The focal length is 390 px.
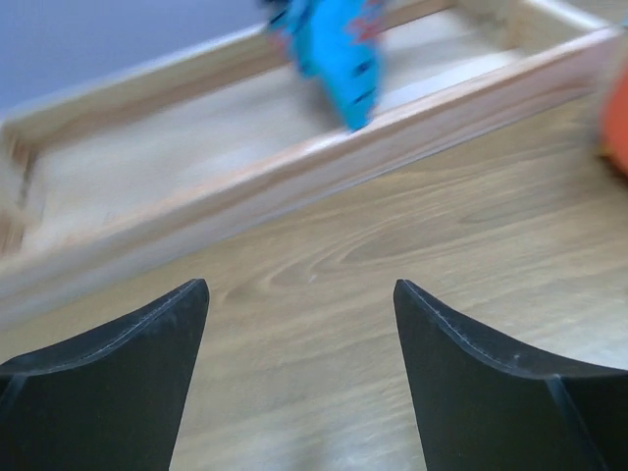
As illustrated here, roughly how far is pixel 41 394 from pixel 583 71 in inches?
16.86

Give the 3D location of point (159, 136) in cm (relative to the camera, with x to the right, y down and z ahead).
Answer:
(-17.0, -11.2, 41.3)

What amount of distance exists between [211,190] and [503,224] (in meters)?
0.22

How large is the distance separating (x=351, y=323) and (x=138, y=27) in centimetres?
39.9

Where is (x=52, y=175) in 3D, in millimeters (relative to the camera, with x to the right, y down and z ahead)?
(-280, -69, 403)

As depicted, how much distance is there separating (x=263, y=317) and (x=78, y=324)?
14.9 cm

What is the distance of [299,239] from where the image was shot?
1.019 feet

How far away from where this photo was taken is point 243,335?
26.8 cm

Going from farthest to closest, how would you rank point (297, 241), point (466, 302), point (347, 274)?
point (297, 241) > point (347, 274) > point (466, 302)

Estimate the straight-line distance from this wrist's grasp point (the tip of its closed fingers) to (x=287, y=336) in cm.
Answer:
12.4

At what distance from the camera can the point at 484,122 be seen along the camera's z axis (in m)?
0.34

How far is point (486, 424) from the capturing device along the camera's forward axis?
70 mm

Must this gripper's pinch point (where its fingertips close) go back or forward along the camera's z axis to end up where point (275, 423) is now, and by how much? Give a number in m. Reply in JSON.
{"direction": "forward", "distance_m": 0.082}

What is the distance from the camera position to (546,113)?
1.155ft

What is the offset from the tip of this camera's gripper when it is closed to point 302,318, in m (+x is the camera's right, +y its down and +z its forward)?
(-0.003, 0.036, 0.120)

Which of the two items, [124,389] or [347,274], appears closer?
[124,389]

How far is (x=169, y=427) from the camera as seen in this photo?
111 mm

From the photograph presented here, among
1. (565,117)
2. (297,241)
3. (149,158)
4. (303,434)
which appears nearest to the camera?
(303,434)

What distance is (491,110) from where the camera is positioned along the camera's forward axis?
0.33 metres

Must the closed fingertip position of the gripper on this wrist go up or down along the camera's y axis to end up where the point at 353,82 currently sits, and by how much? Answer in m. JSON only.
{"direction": "up", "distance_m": 0.131}

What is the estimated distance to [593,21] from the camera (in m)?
0.33

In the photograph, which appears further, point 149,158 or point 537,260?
point 149,158

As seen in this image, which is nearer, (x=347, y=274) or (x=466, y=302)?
(x=466, y=302)

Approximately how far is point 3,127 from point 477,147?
0.47 m

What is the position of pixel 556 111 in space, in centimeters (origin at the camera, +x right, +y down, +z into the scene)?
(22.2, -11.9, 35.2)

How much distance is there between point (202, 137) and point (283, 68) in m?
0.14

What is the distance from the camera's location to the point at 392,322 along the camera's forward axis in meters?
0.26
